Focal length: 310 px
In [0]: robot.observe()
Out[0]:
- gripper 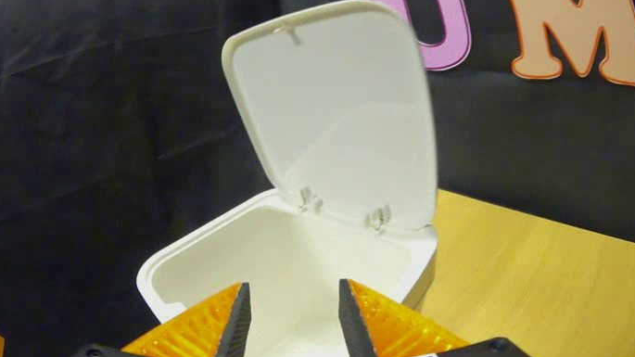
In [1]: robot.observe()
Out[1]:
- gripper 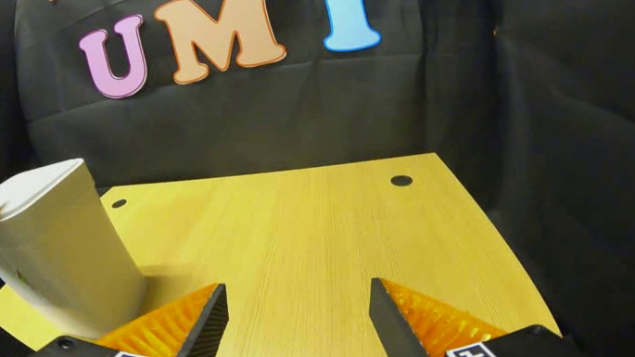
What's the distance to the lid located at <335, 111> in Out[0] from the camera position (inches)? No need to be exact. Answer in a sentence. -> The lid located at <335, 111> in Out[0] sits about 9 in away.
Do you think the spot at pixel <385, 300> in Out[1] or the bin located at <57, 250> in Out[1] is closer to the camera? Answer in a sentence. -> That would be the spot at pixel <385, 300> in Out[1].
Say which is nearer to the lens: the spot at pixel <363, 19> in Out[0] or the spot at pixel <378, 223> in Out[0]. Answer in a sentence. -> The spot at pixel <363, 19> in Out[0] is in front.
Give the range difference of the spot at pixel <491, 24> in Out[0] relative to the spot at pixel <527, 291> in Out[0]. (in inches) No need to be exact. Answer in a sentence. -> It's 6 in deeper.
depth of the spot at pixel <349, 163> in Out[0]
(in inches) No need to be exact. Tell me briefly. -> About 10 in from the camera.
